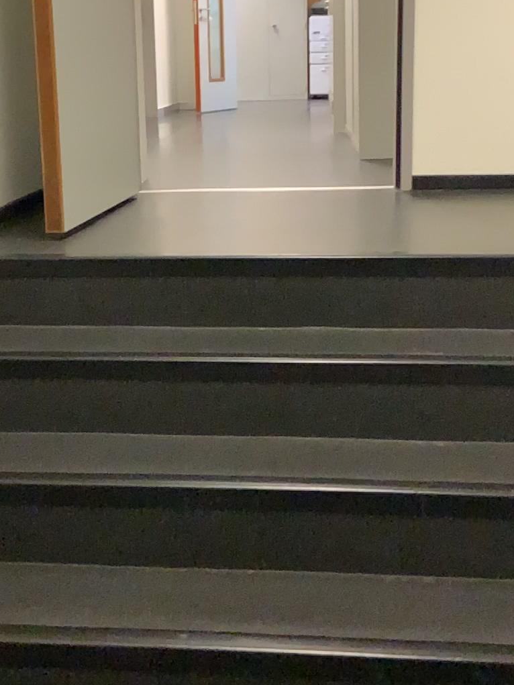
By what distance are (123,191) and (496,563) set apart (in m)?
1.60

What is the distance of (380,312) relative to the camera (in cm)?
244

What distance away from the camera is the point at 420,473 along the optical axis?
206 cm

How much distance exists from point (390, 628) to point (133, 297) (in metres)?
0.99

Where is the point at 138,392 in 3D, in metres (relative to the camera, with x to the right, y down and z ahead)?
(-0.25, 0.11, 2.29)

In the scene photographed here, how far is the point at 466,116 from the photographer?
138 inches

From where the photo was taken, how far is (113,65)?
2.99 m

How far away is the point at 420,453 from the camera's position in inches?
83.4

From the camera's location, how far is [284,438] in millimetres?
2200

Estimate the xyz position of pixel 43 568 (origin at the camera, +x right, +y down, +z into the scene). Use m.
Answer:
(-0.41, 0.43, 2.04)

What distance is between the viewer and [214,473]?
2.08 meters

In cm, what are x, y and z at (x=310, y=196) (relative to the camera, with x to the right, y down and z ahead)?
(17, -46, 336)

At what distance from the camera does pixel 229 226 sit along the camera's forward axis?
298 cm

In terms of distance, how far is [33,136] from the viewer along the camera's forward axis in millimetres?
3147
